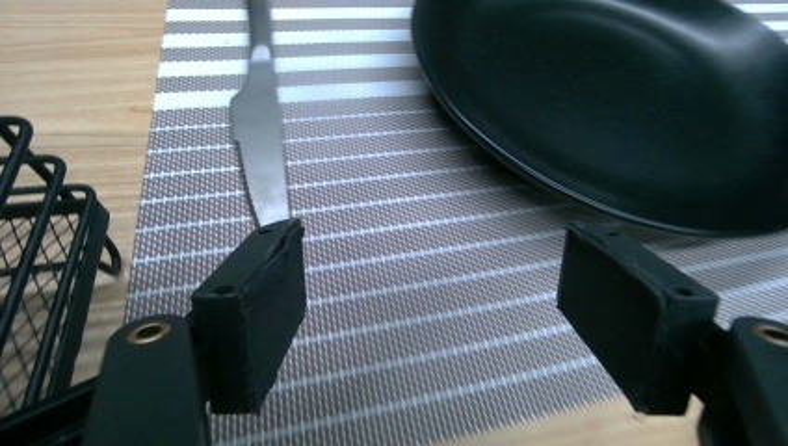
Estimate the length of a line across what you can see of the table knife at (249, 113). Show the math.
Physical size ≈ 2.1 cm
Edges: (231, 115), (279, 111)
Apparent size = √((279 − 231)² + (115 − 111)²) = 48 px
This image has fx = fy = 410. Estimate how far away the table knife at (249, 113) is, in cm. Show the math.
Depth = focal length × physical size / apparent size = 410 × 2.1 / 48 = 17.9 cm
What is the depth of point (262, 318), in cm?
7.4
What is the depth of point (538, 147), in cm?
17.8
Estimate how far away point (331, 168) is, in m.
0.172
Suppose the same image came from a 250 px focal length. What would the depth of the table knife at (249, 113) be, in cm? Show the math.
Depth = focal length × physical size / apparent size = 250 × 2.1 / 48 = 10.9 cm
